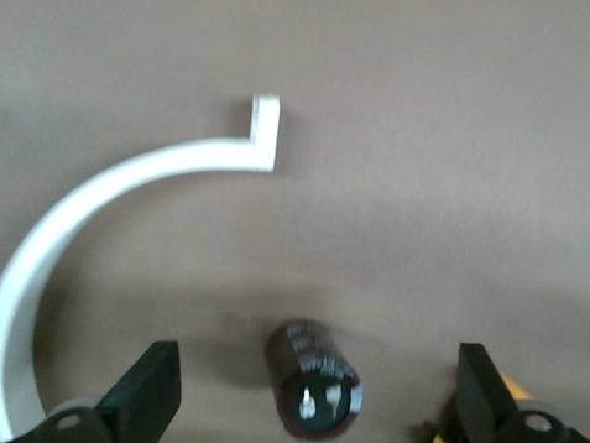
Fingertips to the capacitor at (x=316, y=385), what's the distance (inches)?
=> About 0.5 in.
